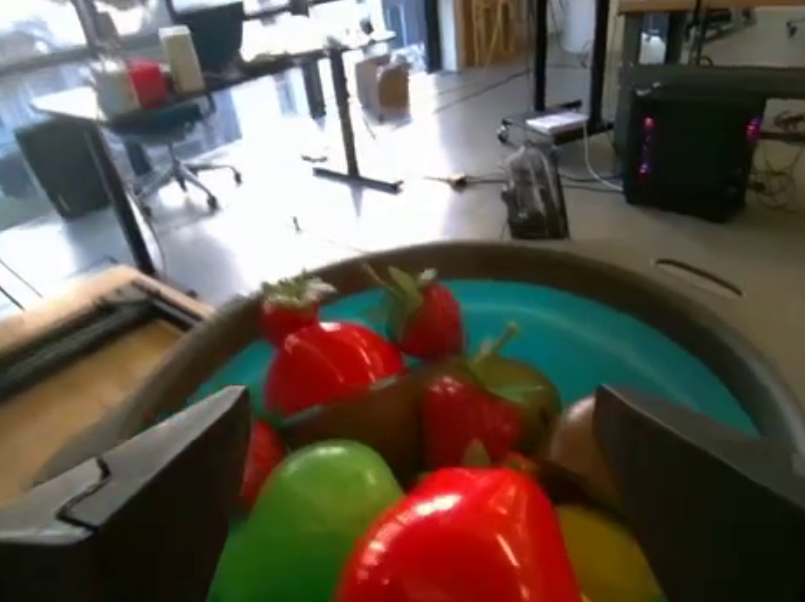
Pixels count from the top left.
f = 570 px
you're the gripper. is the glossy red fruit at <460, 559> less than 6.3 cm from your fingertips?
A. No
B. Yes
B.
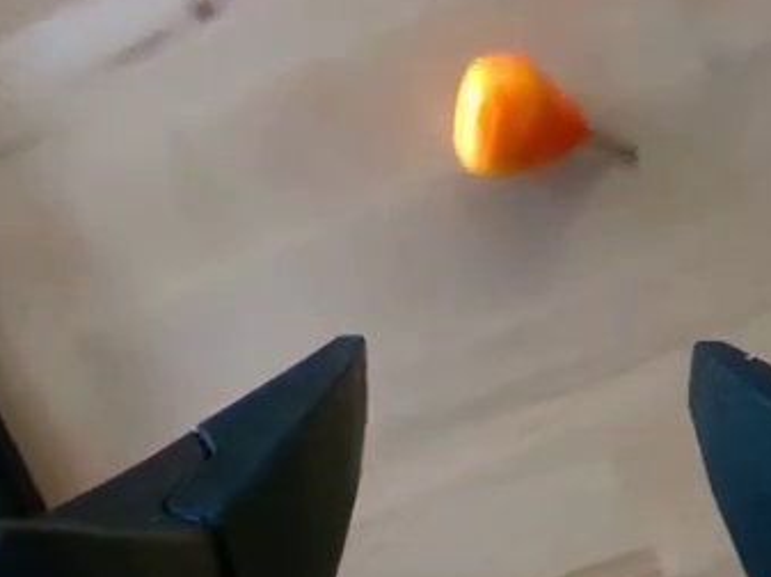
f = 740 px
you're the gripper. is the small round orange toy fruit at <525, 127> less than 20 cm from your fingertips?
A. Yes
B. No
A.
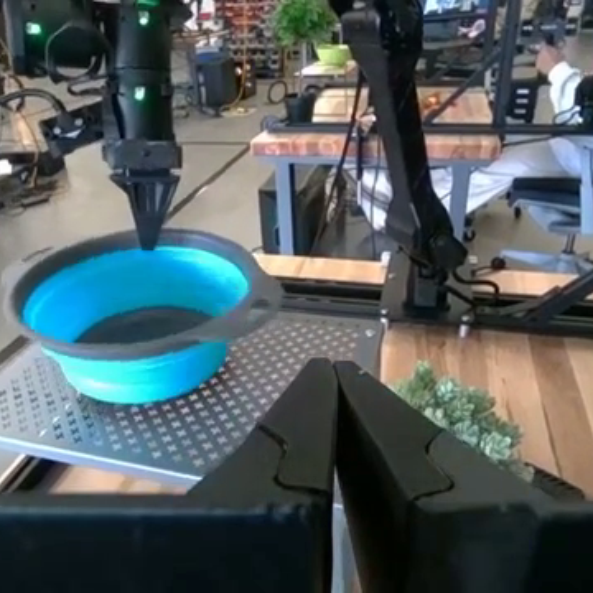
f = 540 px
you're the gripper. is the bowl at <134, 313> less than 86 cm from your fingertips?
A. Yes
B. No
A.
